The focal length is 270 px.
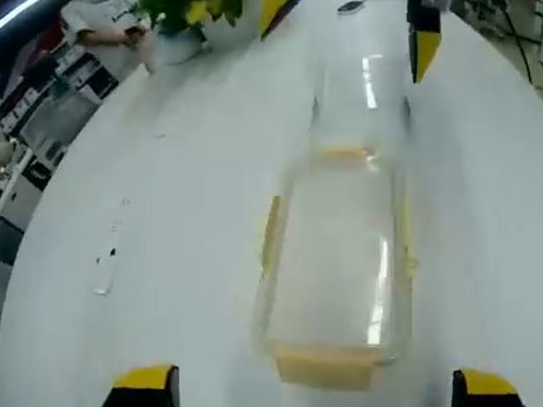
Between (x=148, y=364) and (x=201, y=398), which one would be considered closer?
(x=201, y=398)

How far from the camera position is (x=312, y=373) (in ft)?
0.495

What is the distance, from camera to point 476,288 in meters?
0.142

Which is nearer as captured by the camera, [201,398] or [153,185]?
[201,398]

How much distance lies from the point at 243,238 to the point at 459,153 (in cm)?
22.1

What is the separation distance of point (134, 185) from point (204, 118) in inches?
5.61

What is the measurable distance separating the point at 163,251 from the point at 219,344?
12.1cm

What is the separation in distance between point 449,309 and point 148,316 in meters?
0.260

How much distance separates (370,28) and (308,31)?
0.138m

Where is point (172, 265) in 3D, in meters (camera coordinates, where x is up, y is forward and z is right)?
(-0.057, 0.249, -0.100)

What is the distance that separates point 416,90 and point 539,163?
0.174 meters

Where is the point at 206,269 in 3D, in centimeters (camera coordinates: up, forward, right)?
(-5.6, 23.1, -5.9)

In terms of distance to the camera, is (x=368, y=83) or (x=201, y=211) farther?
(x=368, y=83)

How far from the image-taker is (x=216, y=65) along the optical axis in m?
0.541

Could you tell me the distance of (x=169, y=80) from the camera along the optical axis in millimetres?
614

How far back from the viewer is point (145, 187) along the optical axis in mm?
347

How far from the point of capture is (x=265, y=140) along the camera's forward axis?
30.6 centimetres

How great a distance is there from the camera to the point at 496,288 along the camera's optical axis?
0.134 meters

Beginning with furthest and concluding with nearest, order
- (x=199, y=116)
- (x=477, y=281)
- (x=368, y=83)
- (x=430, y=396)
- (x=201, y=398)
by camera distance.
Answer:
(x=199, y=116), (x=368, y=83), (x=201, y=398), (x=477, y=281), (x=430, y=396)

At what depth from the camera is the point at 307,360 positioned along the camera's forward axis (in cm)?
15.7

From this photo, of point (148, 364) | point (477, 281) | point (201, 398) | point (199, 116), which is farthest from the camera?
point (199, 116)

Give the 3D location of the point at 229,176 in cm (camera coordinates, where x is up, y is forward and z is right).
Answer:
(3.0, 29.0, -4.6)

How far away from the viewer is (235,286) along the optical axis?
210 millimetres
